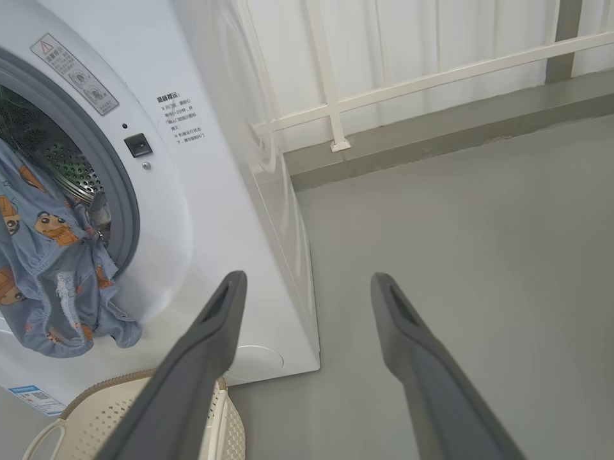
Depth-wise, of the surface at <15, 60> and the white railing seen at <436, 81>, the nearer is the surface at <15, 60>.
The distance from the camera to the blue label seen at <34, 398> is fifty-five centimetres.
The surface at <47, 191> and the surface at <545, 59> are one hundred forty-eight centimetres apart.
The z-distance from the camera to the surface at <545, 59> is one hundred nine centimetres.
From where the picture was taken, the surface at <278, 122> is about one hundred two centimetres away.
